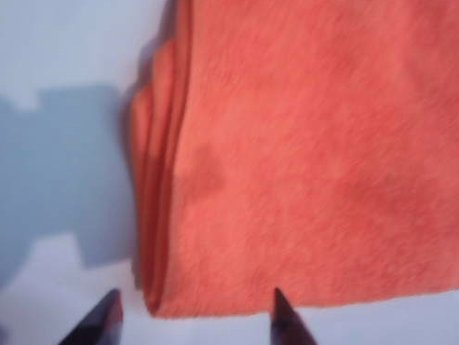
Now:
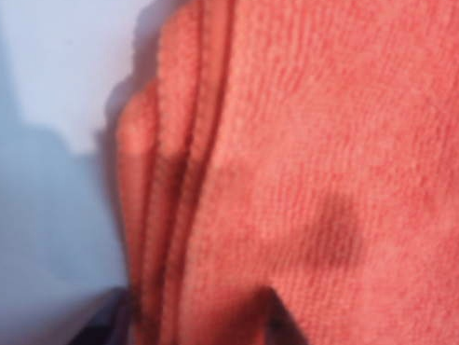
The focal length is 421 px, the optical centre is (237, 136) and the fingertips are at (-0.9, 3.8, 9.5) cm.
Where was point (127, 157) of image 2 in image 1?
[136, 124]
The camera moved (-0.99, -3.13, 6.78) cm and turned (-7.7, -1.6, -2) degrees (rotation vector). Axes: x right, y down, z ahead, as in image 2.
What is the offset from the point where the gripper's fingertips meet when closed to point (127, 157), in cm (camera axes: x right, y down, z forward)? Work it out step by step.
Same point in image 1: (136, 124)
Lens distortion: small
Without the rotation = (136, 124) rotated by (7.7, 1.6, 2) degrees = (149, 64)
Disparity in y = 64 - 157 = -93 px
Pixels from centre = 64 - 136 = -72 px
Depth = (focal length × move down - pixels from centre × move ahead) / disparity = (421 × (-3.13) - (-72) × 6.78) / (-93) = (-1317.73 - (-488.16)) / (-93) = -829.57 / (-93) = 8.9 cm
Right of the camera = (x - centre x) × depth / focal length = (127 - 237) × 8.9 / 421 = -2.3 cm
Down from the camera = (y - centre y) × depth / focal length = (157 - 136) × 8.9 / 421 = 0.4 cm
Offset = (right, down, depth) - fingertips = (-2.3, 0.4, 8.9) - (-0.9, 3.8, 9.5) = (-1.4, -3.4, -0.6) cm
Would the fingertips close on that exact spot? no
